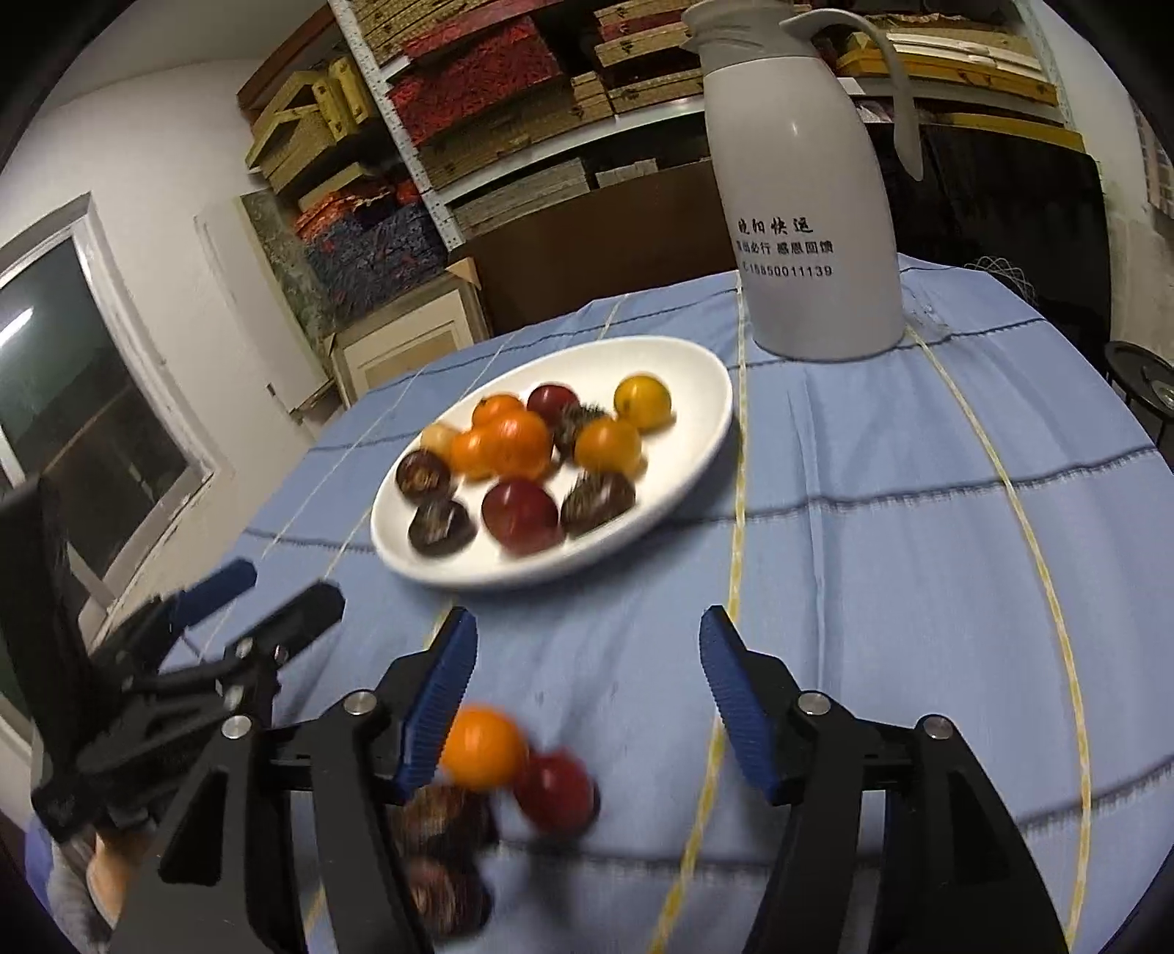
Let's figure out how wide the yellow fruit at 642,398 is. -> 3.7 centimetres
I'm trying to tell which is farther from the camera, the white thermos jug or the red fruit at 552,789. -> the white thermos jug
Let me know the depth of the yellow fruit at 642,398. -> 28.4 centimetres
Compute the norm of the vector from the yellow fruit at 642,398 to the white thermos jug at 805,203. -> 18.0 centimetres
